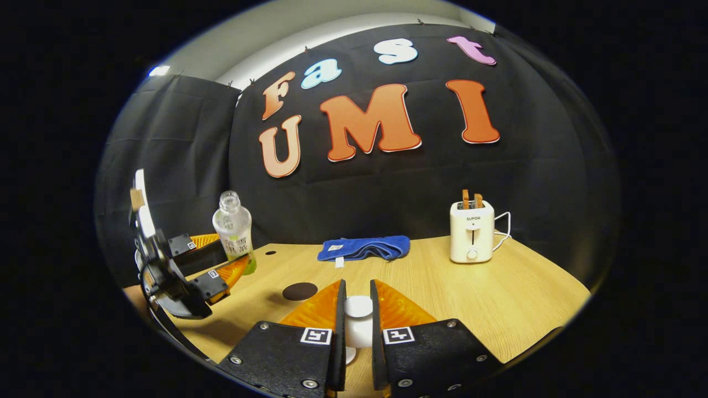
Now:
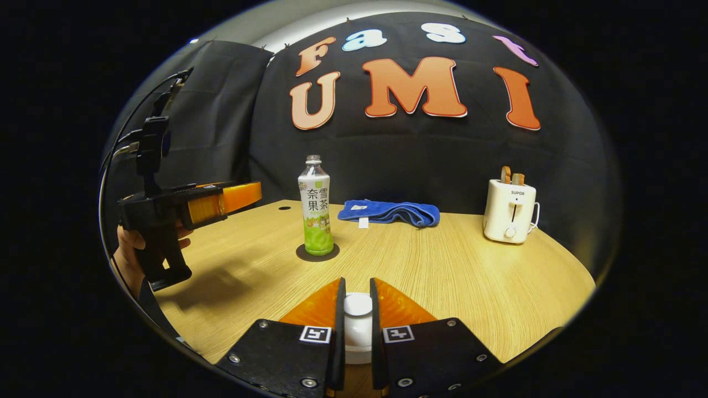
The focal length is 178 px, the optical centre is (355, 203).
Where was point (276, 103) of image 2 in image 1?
[248, 149]
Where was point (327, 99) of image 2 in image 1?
[292, 146]
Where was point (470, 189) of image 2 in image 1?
[435, 217]
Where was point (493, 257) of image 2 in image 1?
[456, 281]
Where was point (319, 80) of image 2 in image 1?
[284, 125]
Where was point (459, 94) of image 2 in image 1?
[412, 124]
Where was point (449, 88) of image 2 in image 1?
[402, 119]
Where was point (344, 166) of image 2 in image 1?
[318, 210]
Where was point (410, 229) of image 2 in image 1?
[380, 262]
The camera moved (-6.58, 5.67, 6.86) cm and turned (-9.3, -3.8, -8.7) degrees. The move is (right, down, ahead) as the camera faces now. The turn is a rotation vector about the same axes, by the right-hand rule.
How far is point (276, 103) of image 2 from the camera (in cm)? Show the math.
Same point in image 1: (248, 149)
Lens distortion: too large to triangulate
Depth by eye ≈ 83.4 cm
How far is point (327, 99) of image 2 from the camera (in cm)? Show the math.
Same point in image 1: (292, 146)
Lens distortion: too large to triangulate
Depth by eye ≈ 67.8 cm
